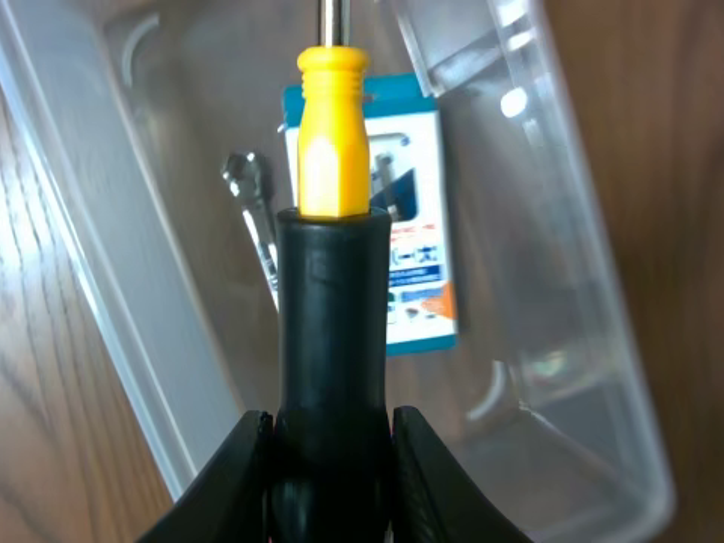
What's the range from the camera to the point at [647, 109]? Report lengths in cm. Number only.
29.9
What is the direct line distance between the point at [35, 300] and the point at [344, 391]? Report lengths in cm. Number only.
25.2
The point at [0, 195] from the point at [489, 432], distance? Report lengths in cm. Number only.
31.2
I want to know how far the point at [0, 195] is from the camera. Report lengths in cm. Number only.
24.9
